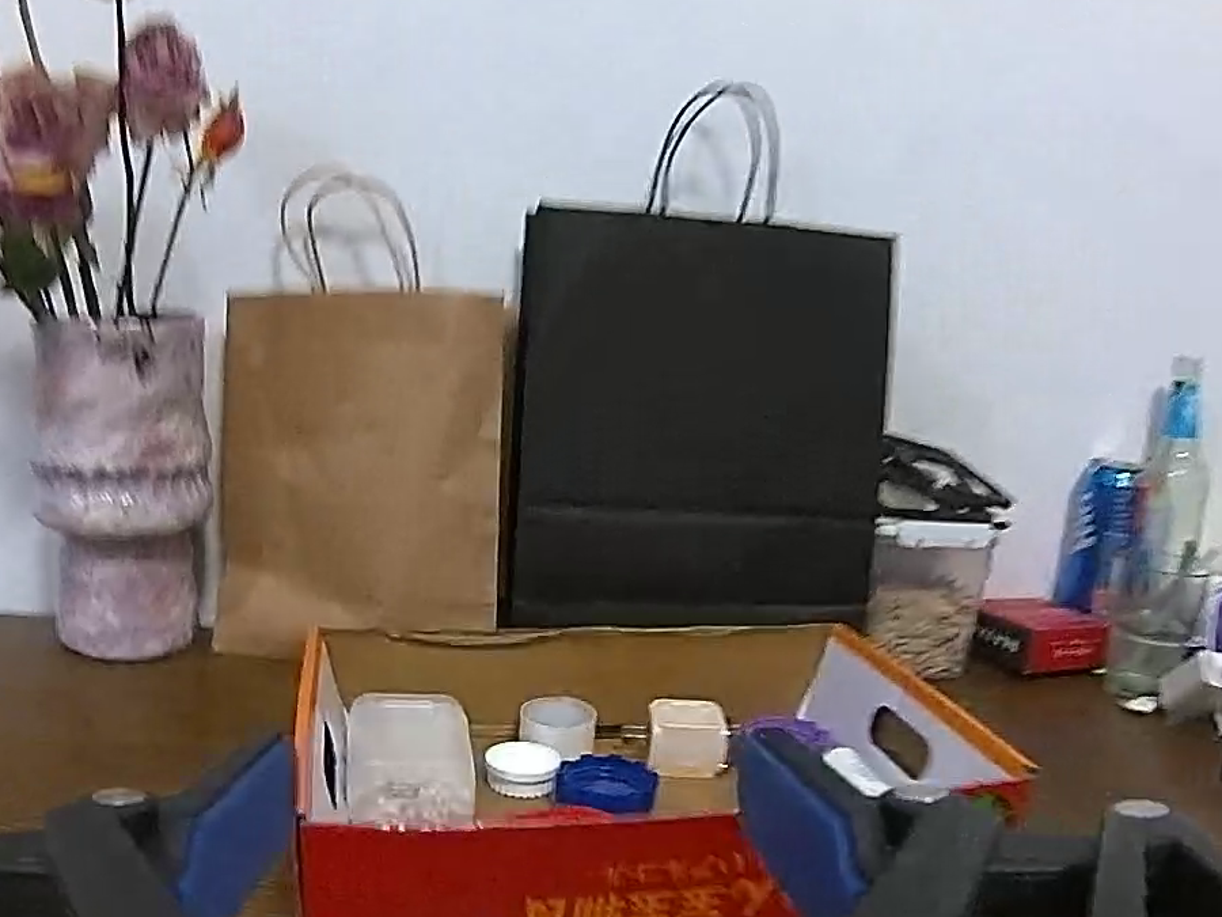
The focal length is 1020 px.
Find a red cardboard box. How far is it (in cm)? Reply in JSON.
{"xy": [538, 882], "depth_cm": 37.2}
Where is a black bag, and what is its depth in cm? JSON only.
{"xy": [697, 372], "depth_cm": 65.5}
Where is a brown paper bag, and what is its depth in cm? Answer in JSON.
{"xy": [364, 404], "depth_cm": 69.6}
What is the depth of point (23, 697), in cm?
59.4
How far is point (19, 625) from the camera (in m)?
0.720
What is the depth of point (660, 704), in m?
0.580
